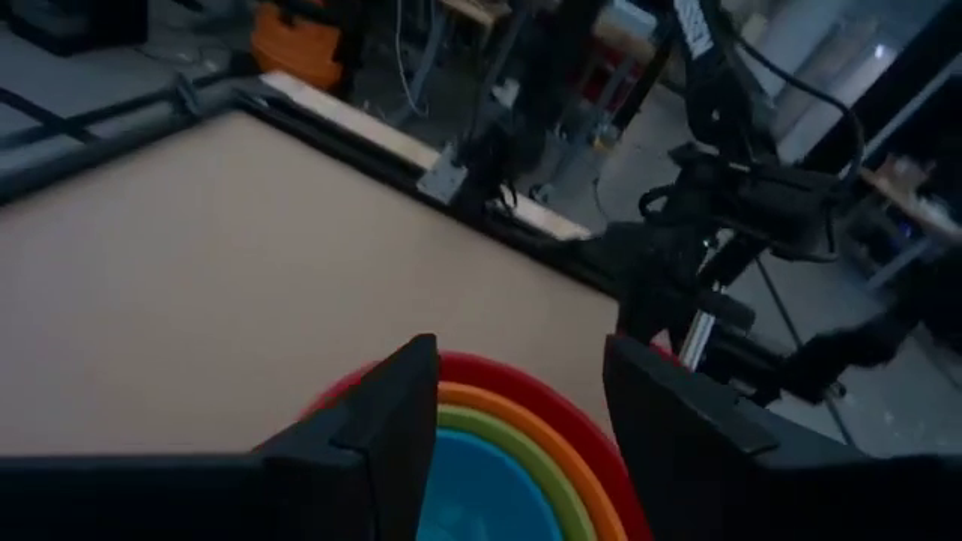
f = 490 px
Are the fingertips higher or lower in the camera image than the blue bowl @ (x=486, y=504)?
In the camera image, the fingertips appear higher than the blue bowl @ (x=486, y=504).

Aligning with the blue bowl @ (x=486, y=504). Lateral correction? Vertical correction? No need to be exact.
You'd go 1 cm left and 22 cm down.

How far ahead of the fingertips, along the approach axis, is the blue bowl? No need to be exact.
Around 17 cm forward.

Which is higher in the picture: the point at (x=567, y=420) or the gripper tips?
The gripper tips are higher in the picture.

